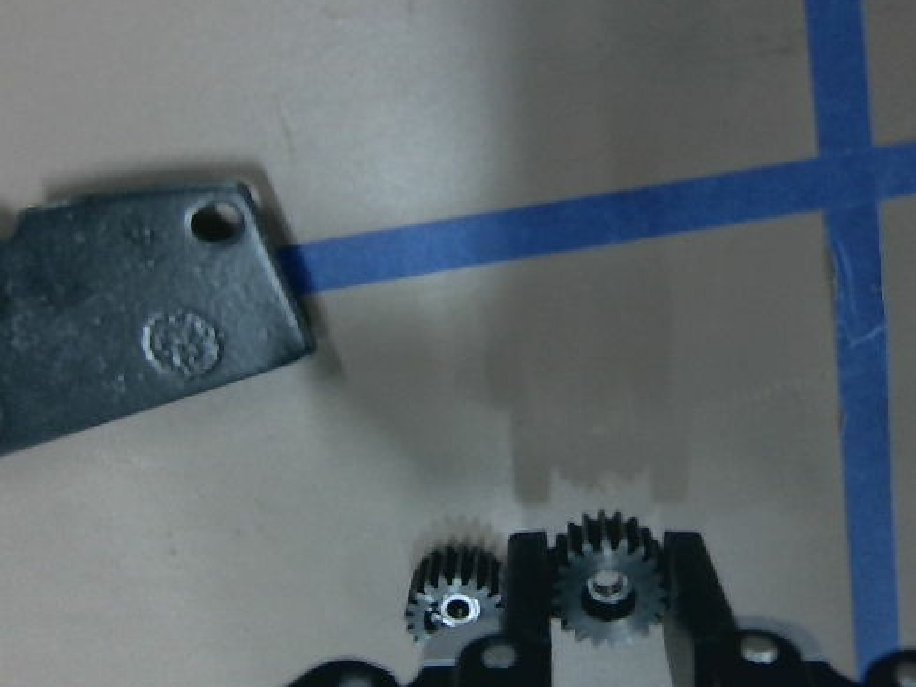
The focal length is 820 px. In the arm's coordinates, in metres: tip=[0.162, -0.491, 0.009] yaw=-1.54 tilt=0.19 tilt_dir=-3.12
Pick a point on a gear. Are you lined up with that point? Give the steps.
Gear: at (609, 594)
Where the gripper would land: (604, 582)
Offset right in the picture ≈ 0.001 m
Offset up in the picture ≈ 0.002 m
Picture right, in the arm's axes = (cos(yaw), sin(yaw)) = (cos(-1.54), sin(-1.54)) = (0.031, -1.000)
Picture up, in the arm's axes = (-sin(yaw), cos(yaw)) = (1.000, 0.031)
Move = offset right · picture right + offset up · picture up = 0.001 · (0.031, -1.000) + 0.002 · (1.000, 0.031) = (0.002, -0.001) m
Target = tip + move = (0.162, -0.491) + (0.002, -0.001) = (0.164, -0.492) m
Length of the move = √(0.002² + (-0.001)²) = 0.002 m
Lined up (within 0.02 m)? 0.002 < 0.02, so yes
